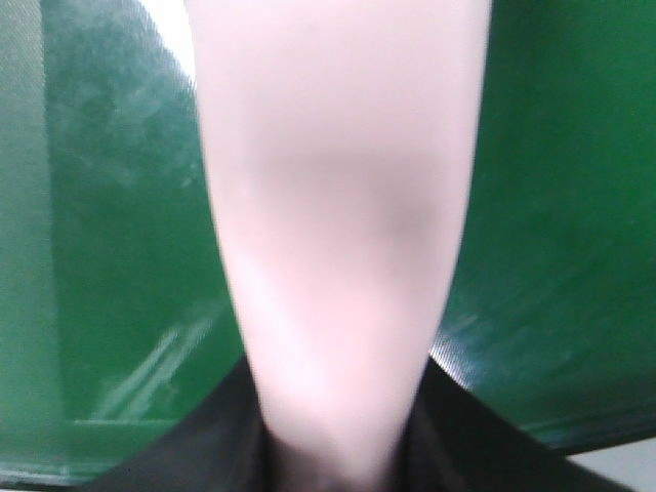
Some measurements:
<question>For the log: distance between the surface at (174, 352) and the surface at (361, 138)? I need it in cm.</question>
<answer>about 17.1 cm</answer>
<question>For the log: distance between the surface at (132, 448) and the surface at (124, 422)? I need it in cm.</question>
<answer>about 1.3 cm</answer>
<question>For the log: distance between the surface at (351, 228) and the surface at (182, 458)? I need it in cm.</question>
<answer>about 3.9 cm</answer>
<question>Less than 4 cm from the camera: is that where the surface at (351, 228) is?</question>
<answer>no</answer>
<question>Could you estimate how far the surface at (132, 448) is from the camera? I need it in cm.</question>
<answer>about 22.7 cm</answer>
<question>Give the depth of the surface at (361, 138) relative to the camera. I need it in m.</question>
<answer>about 0.072 m</answer>
